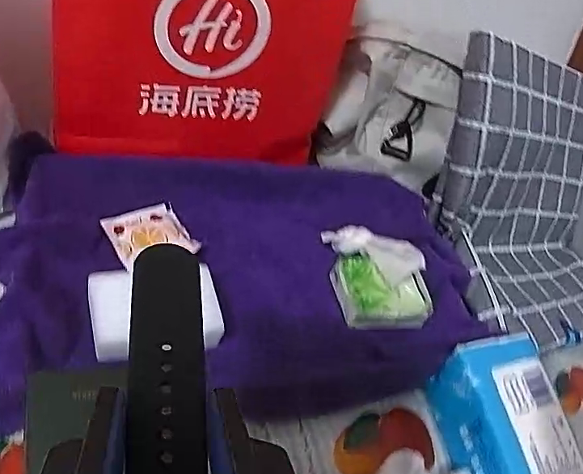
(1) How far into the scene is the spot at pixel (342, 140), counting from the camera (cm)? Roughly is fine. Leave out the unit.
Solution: 49
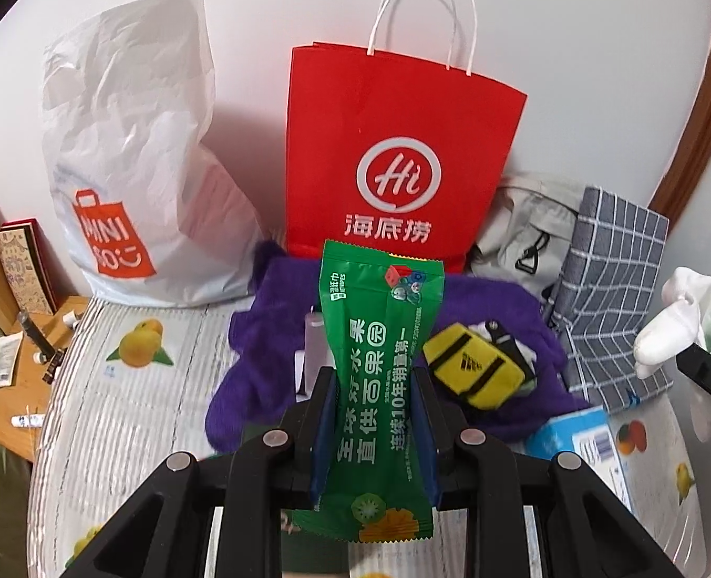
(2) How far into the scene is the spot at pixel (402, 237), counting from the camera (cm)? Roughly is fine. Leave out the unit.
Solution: 37
